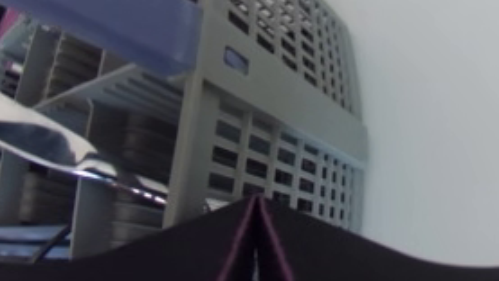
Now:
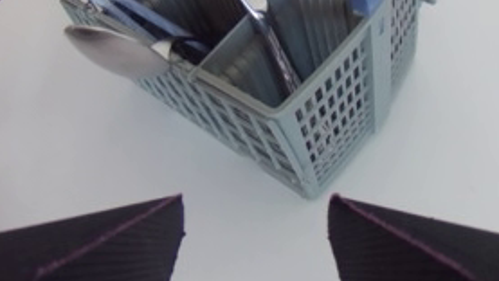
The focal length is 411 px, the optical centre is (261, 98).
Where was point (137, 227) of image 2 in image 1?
on the gripper
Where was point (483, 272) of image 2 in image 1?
on the gripper
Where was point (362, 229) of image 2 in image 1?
on the gripper
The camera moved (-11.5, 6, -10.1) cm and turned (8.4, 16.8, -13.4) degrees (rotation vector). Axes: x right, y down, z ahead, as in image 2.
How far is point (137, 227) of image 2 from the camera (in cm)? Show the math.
Match in image 1: it moves with the camera, so can't triangulate
Depth by eye: about 7.6 cm
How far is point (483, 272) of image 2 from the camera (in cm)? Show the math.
Match in image 1: it moves with the camera, so can't triangulate
Depth by eye: about 4.7 cm
